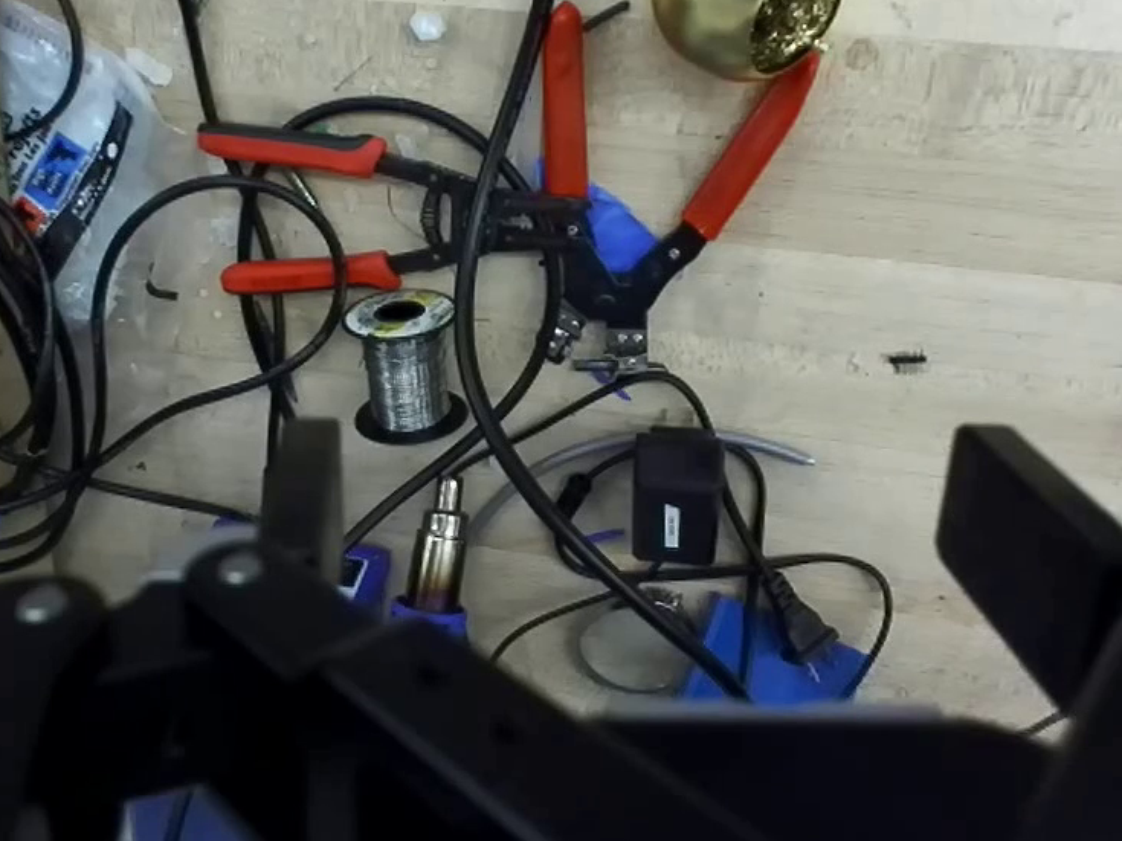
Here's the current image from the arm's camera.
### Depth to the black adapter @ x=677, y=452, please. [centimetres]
49.4 centimetres

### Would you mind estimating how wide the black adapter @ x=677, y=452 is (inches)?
1.5 inches

